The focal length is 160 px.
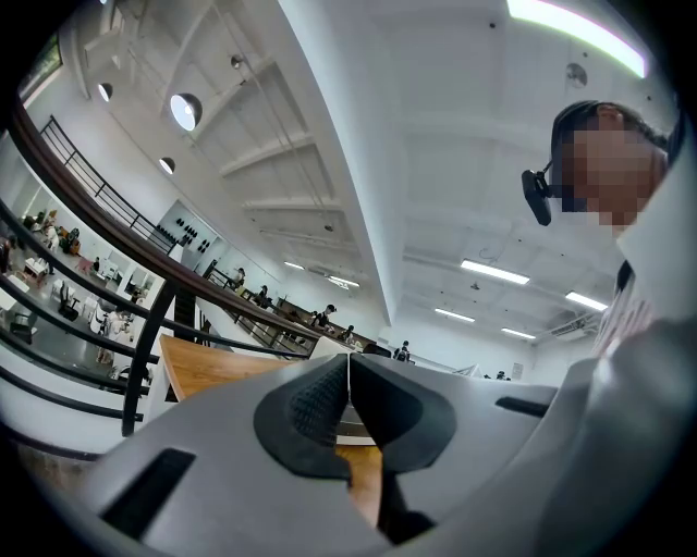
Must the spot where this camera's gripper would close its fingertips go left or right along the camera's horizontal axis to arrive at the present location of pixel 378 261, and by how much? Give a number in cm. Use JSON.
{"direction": "right", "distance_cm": 43.5}

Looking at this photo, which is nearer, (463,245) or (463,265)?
(463,265)

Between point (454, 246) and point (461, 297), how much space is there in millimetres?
2006

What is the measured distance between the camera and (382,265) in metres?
2.57

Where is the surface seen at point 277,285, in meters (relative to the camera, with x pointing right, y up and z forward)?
(-2.991, -0.478, 6.770)

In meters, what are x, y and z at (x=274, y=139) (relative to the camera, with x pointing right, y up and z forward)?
(-1.474, 2.776, 2.670)

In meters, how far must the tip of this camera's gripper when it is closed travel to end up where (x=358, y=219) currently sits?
1.57

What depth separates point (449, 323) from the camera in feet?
16.09

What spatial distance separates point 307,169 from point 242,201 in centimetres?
352.6

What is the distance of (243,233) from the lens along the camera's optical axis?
5.47 m

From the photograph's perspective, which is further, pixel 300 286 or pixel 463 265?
pixel 300 286

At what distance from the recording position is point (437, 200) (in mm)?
2504

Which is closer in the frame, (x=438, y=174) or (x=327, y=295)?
(x=438, y=174)

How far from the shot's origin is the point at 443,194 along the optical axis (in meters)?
2.35

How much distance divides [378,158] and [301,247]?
4817 millimetres

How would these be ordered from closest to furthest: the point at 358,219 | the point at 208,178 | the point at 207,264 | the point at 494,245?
the point at 358,219 → the point at 494,245 → the point at 208,178 → the point at 207,264

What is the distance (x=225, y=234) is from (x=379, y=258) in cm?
546.5

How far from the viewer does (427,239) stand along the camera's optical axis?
3323 mm

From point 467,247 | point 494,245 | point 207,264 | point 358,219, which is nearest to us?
point 358,219

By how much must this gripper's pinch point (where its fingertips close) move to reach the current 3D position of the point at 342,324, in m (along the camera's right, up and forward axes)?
(-0.159, -1.716, 5.532)

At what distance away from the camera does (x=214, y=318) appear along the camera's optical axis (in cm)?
362.4

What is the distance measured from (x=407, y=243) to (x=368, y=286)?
2.38 m

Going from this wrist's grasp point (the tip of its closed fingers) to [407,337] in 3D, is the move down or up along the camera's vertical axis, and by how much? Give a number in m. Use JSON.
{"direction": "down", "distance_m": 2.060}

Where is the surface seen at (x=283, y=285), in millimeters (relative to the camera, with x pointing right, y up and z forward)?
(-2669, -470, 6716)

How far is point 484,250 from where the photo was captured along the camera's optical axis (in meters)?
2.79

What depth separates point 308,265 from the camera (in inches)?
255.98

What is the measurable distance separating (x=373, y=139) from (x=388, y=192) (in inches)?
30.10
